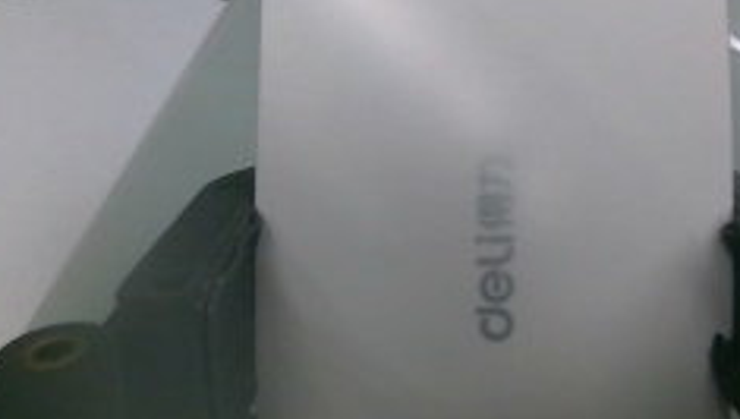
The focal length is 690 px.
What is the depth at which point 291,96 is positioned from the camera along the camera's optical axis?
0.09 m

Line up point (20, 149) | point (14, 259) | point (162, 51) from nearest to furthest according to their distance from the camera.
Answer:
point (14, 259), point (20, 149), point (162, 51)

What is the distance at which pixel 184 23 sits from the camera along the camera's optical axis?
503mm

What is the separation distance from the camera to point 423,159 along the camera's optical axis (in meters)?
0.09

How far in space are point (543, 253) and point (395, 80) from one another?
2.9cm

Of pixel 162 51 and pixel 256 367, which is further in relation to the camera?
pixel 162 51

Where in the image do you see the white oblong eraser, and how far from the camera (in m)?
[486,155], 0.085 m

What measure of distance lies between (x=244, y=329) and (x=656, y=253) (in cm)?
5.2

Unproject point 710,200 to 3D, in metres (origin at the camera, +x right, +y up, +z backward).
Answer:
(0.043, 0.001, -0.083)

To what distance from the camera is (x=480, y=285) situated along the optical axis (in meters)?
0.09

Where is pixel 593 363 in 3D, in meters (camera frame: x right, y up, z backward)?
(0.028, -0.019, -0.084)

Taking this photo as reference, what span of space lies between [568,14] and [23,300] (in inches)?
11.61

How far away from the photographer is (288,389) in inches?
3.51

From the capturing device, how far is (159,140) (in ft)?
0.55

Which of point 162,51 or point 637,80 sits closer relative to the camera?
point 637,80

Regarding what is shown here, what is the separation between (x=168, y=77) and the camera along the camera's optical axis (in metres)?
0.45

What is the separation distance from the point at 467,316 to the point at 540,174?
0.065ft

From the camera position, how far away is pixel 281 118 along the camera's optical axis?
0.288 feet
